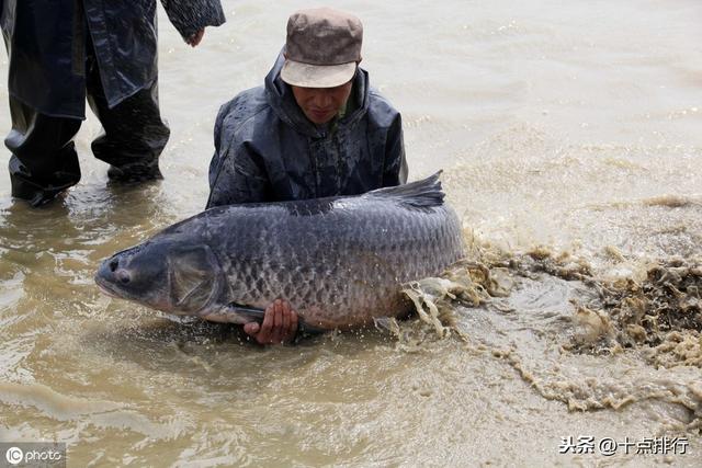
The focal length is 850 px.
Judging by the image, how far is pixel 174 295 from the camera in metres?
3.80

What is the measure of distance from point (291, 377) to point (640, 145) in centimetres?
359

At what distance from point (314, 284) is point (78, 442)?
3.91 feet

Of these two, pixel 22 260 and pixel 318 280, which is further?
pixel 22 260

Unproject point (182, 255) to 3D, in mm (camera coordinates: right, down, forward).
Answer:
(-748, 97, 3787)

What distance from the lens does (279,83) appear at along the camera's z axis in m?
3.99

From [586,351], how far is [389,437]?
108 centimetres

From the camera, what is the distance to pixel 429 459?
3113 millimetres

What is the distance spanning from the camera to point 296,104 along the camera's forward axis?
13.1 feet

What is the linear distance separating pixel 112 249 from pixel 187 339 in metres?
1.20

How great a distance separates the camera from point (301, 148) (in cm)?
417

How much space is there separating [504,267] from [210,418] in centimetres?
185

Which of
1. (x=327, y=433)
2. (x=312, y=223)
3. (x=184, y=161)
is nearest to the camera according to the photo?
(x=327, y=433)

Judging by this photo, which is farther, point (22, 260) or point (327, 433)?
point (22, 260)

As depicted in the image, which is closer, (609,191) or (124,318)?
(124,318)

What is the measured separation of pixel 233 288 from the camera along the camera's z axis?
378 cm

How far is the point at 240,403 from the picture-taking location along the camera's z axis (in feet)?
11.4

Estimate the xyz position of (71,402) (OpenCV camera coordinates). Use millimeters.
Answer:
(-1115, 674, 3402)

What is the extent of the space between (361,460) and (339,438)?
16cm

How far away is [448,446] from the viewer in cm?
318

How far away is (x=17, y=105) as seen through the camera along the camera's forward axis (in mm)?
5094

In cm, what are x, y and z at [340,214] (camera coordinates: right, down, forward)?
(-5, -9, 391)

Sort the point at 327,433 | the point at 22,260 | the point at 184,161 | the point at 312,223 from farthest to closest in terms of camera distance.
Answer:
1. the point at 184,161
2. the point at 22,260
3. the point at 312,223
4. the point at 327,433
